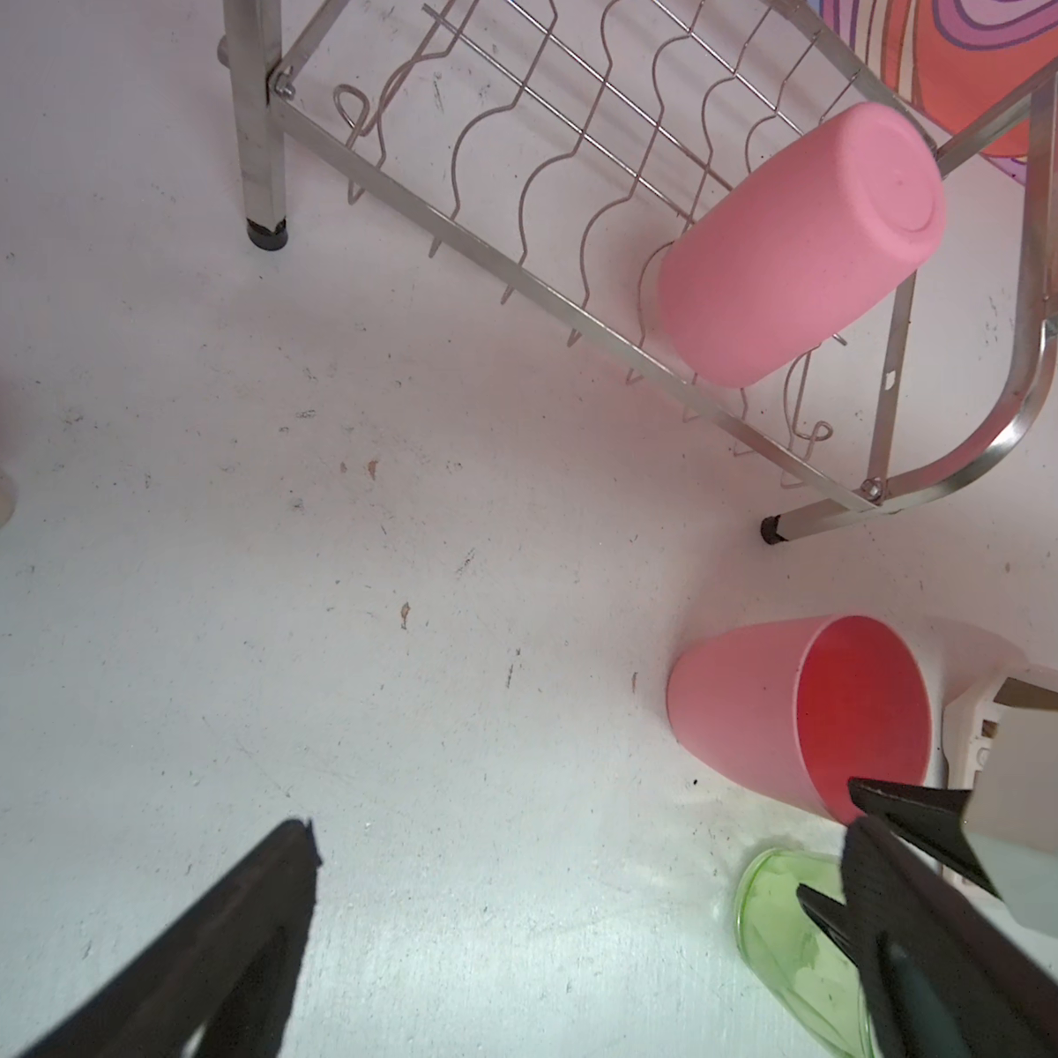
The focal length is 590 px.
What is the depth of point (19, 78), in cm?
23.6
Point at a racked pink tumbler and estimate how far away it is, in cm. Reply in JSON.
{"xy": [823, 229], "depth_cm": 21.7}
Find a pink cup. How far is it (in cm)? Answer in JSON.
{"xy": [764, 677], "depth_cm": 24.6}
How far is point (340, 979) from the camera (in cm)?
23.3
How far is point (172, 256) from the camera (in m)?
0.250
